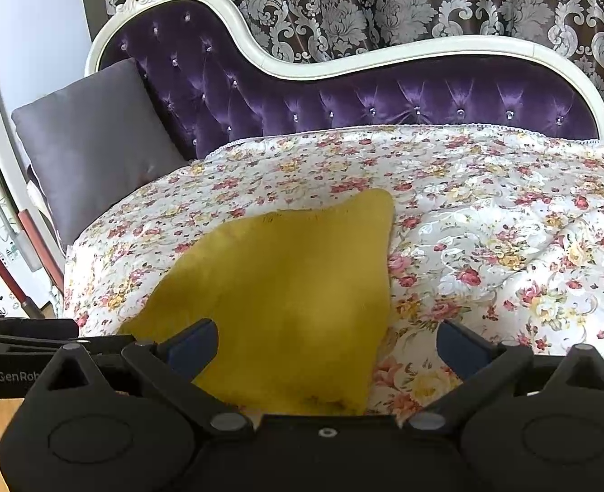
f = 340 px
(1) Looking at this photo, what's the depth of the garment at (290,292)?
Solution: 250 mm
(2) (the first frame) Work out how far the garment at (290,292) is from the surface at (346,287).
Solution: 42 mm
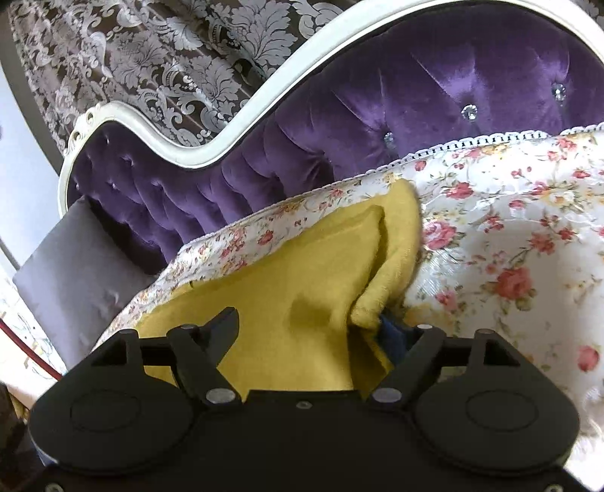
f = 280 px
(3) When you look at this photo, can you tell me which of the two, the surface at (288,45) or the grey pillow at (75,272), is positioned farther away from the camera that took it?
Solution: the grey pillow at (75,272)
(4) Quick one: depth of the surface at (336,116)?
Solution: 272 mm
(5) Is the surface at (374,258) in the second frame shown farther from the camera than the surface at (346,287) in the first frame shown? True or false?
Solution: false
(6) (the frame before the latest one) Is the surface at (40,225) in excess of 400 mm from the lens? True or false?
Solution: true
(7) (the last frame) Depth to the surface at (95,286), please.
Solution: 523 mm
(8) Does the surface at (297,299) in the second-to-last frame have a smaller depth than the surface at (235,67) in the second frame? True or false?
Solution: true
